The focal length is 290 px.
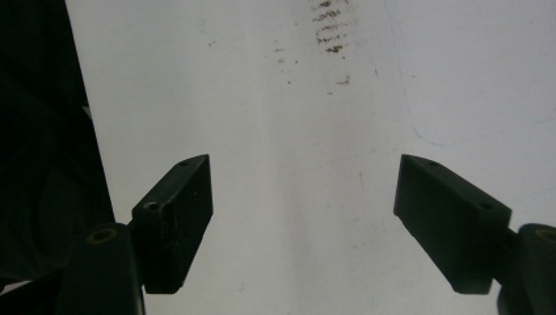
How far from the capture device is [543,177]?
0.297 m

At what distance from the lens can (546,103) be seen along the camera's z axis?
0.297 m

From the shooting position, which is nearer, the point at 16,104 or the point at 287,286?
the point at 287,286

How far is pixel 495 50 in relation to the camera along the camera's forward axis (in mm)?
292

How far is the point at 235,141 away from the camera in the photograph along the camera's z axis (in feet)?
0.894

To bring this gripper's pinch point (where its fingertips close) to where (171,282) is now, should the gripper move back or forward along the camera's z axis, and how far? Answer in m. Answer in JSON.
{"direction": "back", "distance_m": 0.039}

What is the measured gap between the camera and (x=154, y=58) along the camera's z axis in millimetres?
266

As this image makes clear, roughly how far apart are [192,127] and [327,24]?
16.5cm

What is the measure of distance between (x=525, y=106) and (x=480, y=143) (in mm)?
63

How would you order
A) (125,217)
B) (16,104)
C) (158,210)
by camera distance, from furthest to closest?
(16,104)
(125,217)
(158,210)

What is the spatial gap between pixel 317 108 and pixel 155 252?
0.230m

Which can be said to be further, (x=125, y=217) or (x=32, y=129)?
(x=32, y=129)

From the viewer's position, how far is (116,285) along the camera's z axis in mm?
52

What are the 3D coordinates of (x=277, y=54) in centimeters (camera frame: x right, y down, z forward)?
(0.0, -9.9, 27.5)

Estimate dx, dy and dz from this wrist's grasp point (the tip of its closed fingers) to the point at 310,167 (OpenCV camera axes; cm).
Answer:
(2.3, 0.3, 16.5)

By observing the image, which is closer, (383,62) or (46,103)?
(383,62)

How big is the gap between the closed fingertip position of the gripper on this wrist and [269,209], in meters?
0.169

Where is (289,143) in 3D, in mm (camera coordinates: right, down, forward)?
(11, -13, 276)

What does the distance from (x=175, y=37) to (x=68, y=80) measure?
0.241 m

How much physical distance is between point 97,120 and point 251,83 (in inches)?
5.77

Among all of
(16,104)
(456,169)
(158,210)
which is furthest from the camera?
(16,104)

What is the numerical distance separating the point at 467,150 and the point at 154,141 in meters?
0.311

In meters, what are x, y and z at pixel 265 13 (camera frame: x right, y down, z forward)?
(-0.011, -0.138, 0.273)

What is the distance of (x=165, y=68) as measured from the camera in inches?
10.52

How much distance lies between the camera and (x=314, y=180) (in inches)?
10.95

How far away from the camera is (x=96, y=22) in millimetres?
262

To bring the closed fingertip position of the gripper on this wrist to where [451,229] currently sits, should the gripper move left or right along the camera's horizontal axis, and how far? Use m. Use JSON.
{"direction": "right", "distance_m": 0.038}
